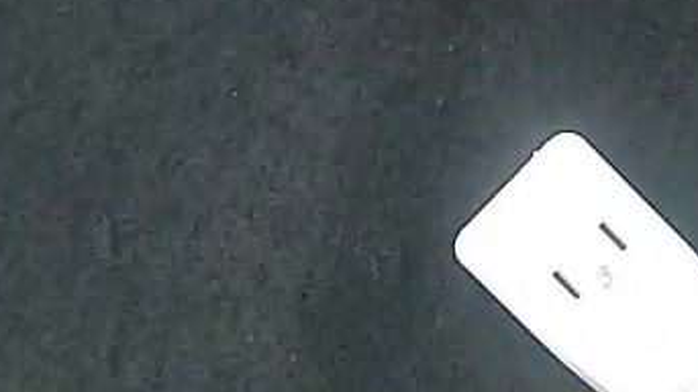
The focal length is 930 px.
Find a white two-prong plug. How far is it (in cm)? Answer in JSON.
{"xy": [568, 246], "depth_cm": 16.3}
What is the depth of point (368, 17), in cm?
18.7
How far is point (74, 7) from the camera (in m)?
0.19
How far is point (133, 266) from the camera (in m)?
0.18
